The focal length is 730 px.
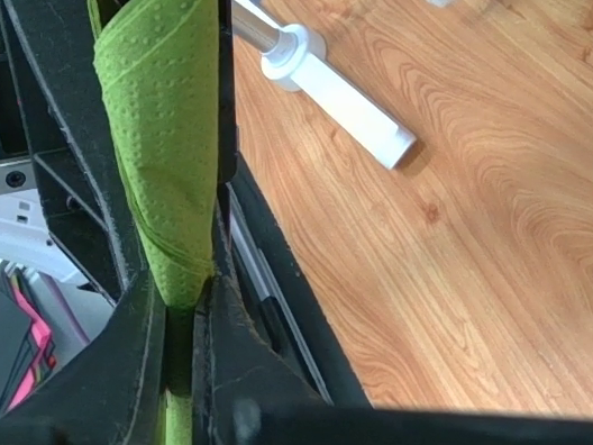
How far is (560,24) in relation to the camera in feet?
1.69

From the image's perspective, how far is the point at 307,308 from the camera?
23.51 inches

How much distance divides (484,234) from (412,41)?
0.604ft

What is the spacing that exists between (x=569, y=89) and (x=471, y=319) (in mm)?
162

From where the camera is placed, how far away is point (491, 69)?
1.783ft

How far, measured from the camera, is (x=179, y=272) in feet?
0.38

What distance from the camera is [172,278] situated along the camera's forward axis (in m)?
0.12

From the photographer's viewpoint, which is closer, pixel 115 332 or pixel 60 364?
pixel 115 332

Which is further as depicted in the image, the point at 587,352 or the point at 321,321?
the point at 321,321

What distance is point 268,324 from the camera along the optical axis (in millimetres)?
619

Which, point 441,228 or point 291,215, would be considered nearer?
point 441,228

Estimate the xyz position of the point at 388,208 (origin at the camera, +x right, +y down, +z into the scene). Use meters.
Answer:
(0.067, -0.011, 0.570)

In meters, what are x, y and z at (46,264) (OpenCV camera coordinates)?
(-0.192, 0.033, 0.535)

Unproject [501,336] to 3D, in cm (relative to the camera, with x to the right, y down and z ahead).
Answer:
(12.5, 7.1, 48.0)

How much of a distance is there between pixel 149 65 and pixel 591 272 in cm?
40.7

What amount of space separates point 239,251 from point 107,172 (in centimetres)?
51.8

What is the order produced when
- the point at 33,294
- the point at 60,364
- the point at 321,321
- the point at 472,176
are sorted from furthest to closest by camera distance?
the point at 33,294
the point at 60,364
the point at 321,321
the point at 472,176

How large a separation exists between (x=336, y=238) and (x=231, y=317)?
48.5 cm

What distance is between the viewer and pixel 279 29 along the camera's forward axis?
25.83 inches

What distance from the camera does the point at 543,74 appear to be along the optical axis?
0.51 m

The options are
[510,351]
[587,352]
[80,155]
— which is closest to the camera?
[80,155]

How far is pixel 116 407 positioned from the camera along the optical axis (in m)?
0.08

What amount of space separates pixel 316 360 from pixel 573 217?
8.46 inches
